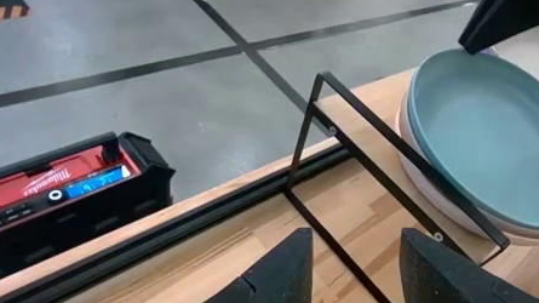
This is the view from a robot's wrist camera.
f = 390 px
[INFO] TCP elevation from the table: 282 mm.
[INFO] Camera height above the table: 372 mm.
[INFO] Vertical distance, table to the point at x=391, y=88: 142 mm.
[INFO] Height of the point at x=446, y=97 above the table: 181 mm.
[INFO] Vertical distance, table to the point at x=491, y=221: 178 mm.
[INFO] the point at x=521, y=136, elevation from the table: 174 mm.
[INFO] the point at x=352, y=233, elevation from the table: 0 mm.
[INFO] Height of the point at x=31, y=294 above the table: 18 mm.
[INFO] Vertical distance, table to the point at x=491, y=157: 172 mm.
